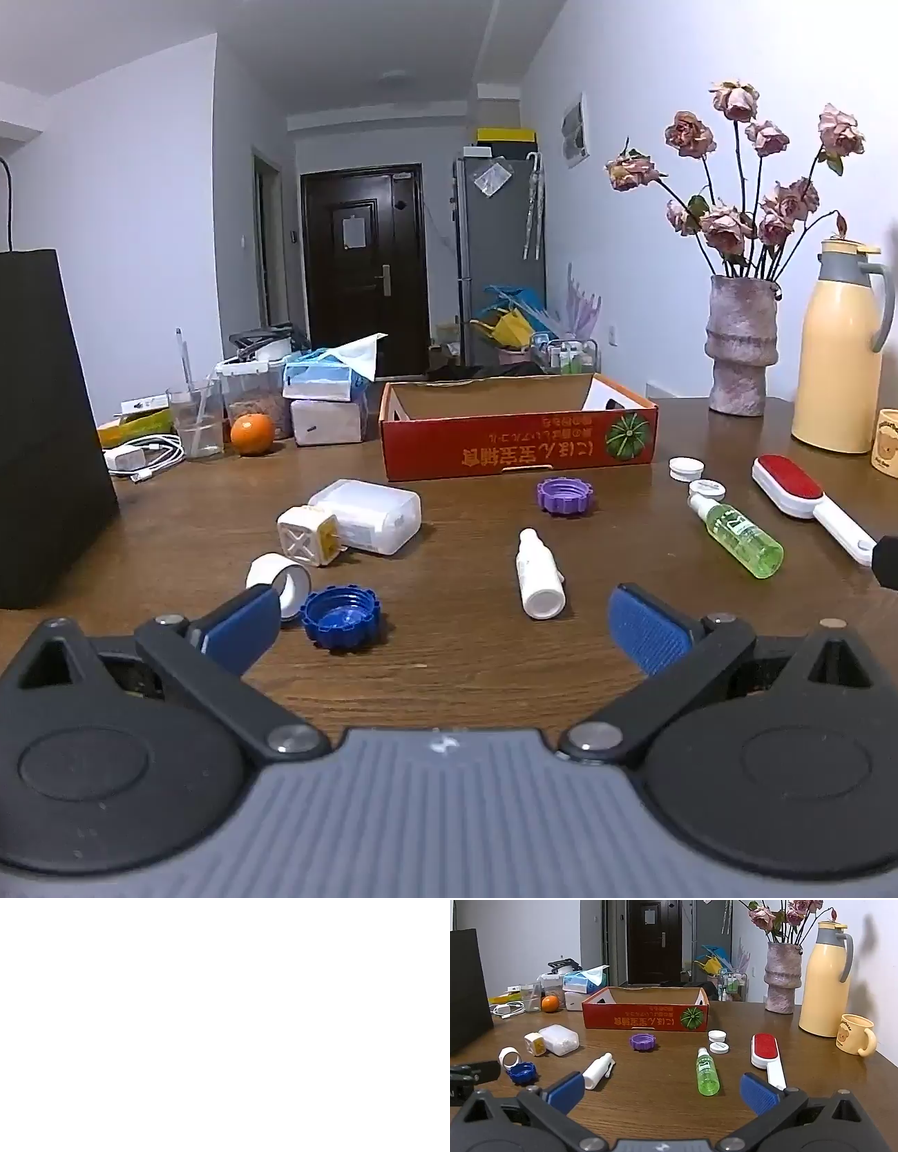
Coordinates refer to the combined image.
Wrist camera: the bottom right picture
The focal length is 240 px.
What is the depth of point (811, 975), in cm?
56.2
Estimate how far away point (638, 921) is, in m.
4.79
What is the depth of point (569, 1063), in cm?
44.3
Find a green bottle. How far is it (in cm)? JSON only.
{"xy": [707, 1073], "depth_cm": 36.0}
